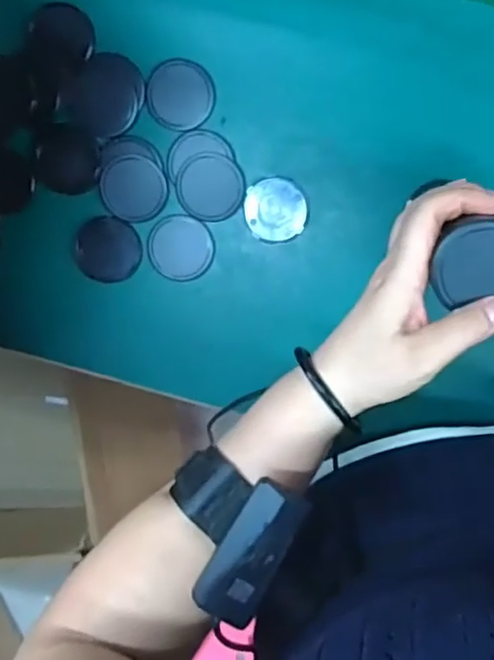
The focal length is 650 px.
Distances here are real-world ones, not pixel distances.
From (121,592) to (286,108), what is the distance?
35.1 centimetres

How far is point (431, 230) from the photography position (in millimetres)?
337

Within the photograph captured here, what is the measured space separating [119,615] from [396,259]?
0.23 metres

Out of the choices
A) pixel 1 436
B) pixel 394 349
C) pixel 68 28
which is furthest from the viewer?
pixel 1 436

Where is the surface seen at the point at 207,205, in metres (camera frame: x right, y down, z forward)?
(-0.029, -0.097, 0.510)

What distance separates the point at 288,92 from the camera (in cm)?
49.0

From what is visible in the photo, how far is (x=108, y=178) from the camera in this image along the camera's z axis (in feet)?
1.67

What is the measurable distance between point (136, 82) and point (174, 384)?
0.23 meters

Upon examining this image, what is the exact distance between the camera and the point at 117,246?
1.705ft

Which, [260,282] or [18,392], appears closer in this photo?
[260,282]

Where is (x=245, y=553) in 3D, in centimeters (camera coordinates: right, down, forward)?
(0.0, 10.7, 31.6)

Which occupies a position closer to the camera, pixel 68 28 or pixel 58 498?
pixel 68 28

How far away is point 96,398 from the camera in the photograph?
3.130ft

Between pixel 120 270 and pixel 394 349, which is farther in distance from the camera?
pixel 120 270

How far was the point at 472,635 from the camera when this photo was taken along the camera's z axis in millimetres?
203

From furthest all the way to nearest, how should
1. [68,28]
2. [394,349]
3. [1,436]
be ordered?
[1,436], [68,28], [394,349]

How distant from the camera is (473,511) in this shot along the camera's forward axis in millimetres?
360

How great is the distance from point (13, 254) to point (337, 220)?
25.8cm

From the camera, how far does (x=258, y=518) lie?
1.041 feet

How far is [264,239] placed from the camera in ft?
1.67

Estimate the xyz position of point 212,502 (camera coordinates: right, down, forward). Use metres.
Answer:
(-0.018, 0.091, 0.351)

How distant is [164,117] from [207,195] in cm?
6.6

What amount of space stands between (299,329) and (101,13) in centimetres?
27.9
